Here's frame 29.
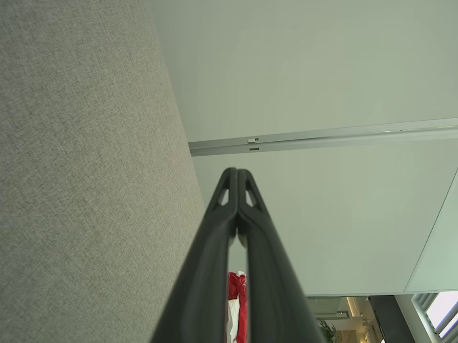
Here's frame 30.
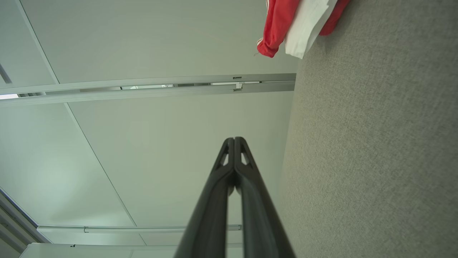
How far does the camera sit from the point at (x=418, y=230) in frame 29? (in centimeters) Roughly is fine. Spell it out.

eighty-eight centimetres

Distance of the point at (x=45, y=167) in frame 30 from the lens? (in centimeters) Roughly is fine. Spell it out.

fifty-six centimetres

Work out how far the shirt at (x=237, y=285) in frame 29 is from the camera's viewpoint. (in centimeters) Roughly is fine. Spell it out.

fifty-eight centimetres

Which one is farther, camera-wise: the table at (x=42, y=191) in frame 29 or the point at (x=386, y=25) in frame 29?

the point at (x=386, y=25) in frame 29

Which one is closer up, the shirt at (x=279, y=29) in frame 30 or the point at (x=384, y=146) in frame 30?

the point at (x=384, y=146) in frame 30

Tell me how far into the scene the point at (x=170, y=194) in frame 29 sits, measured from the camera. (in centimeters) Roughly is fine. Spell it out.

thirty-four centimetres

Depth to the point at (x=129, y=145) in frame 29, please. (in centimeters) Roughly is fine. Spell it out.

twenty-four centimetres

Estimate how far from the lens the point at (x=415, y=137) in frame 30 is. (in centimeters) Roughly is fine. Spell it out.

eleven centimetres

